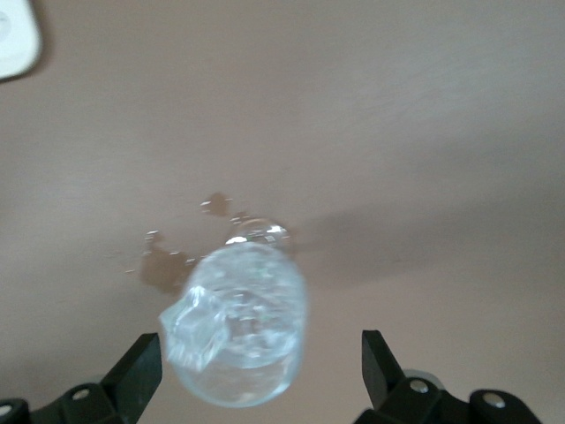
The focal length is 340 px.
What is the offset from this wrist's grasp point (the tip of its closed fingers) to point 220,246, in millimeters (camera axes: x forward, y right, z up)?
(198, -57, 25)

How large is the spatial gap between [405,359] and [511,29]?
0.356m

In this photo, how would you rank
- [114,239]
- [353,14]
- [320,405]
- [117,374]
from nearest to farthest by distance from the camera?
1. [117,374]
2. [353,14]
3. [114,239]
4. [320,405]

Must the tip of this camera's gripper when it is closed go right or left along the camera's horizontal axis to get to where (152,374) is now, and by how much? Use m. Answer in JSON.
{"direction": "left", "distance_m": 0.044}

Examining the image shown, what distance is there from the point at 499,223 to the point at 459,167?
0.246ft

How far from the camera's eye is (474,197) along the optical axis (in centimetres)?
35.3

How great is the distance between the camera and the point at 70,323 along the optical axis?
0.376 metres

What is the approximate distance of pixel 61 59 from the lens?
1.106 feet

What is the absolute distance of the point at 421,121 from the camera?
343 millimetres

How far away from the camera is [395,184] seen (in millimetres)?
352

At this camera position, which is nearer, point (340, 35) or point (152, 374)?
point (152, 374)

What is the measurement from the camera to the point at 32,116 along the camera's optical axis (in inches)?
13.58

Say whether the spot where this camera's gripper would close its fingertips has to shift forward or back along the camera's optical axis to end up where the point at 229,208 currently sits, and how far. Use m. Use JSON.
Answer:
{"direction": "forward", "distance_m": 0.193}

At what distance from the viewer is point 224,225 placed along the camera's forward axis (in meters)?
0.359

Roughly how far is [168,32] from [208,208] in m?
0.178

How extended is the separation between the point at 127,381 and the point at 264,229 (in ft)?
0.810

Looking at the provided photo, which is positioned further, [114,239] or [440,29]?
[114,239]

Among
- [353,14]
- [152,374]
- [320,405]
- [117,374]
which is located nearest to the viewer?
[117,374]

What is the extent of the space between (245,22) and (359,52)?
0.378 ft

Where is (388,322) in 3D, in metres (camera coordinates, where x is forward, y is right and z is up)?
(0.373, 0.114, -0.120)

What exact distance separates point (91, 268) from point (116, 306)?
50 mm

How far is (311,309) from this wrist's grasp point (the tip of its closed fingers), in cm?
21.6

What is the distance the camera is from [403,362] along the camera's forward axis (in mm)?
379

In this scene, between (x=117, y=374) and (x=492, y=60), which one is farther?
(x=492, y=60)

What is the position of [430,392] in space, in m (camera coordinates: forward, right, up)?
(0.100, 0.043, -0.053)

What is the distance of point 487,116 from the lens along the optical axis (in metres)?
0.342

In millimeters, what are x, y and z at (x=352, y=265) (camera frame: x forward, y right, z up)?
(364, 73, -55)
